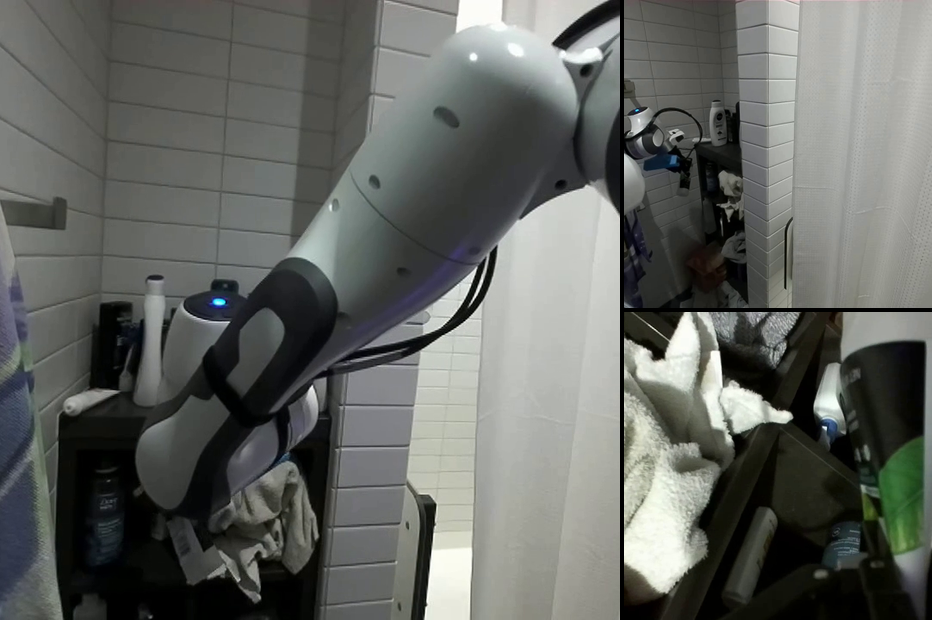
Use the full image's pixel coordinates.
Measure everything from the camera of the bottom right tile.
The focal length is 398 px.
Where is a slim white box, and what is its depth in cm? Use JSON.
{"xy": [751, 557], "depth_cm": 43.0}
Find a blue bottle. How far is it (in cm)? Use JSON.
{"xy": [844, 543], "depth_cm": 42.5}
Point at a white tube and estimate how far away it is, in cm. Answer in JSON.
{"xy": [890, 415], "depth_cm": 12.6}
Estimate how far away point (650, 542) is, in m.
0.256
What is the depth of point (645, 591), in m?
0.268
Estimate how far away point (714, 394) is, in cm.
35.5
